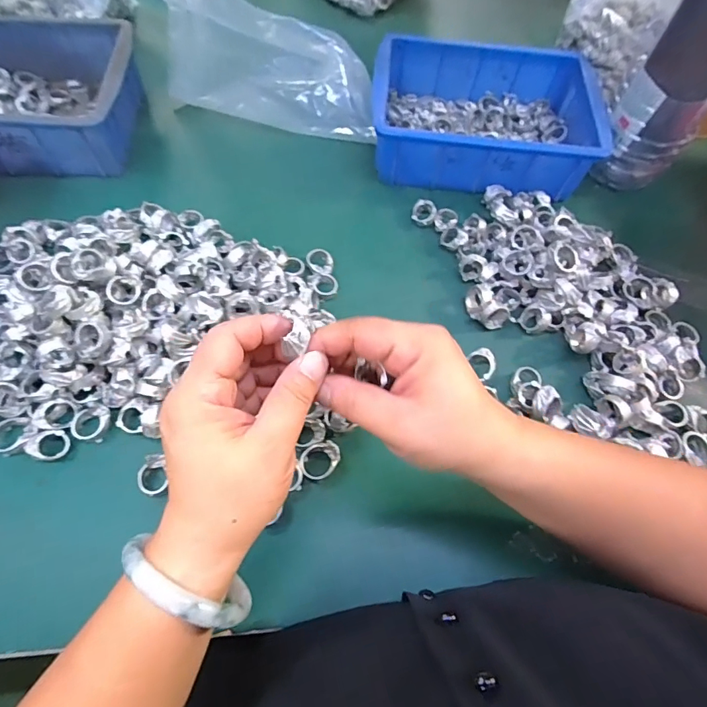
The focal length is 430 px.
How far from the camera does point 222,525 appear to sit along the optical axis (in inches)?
7.27

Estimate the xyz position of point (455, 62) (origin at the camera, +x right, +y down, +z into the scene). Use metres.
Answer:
(0.122, -0.351, 0.512)

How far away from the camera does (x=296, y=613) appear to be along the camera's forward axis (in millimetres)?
299

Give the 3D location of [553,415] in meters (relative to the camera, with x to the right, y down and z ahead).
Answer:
(0.164, 0.051, 0.350)

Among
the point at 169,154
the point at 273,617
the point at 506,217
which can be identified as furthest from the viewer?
the point at 169,154

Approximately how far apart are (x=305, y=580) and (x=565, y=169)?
1.507 feet

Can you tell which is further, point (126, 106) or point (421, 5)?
point (421, 5)

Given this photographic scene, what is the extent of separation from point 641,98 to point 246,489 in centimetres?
52.9

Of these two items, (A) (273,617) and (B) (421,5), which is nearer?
(A) (273,617)

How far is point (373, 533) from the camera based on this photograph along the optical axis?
32.3 cm

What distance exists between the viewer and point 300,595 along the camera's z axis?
305 millimetres

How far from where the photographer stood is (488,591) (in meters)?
0.234

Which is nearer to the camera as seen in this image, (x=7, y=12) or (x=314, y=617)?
(x=314, y=617)

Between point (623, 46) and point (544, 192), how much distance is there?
19.9cm

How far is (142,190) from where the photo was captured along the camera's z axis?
46.6 centimetres

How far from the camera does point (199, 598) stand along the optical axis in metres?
0.189

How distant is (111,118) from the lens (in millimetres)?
439

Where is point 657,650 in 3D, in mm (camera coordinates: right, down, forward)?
(134, 130, 187)

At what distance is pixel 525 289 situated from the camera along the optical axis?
414 millimetres

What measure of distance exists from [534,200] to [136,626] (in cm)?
49.7

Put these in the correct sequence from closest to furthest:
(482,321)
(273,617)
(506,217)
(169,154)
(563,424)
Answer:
(273,617), (563,424), (482,321), (506,217), (169,154)

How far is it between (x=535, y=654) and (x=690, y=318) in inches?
15.88

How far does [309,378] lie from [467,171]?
0.355 meters
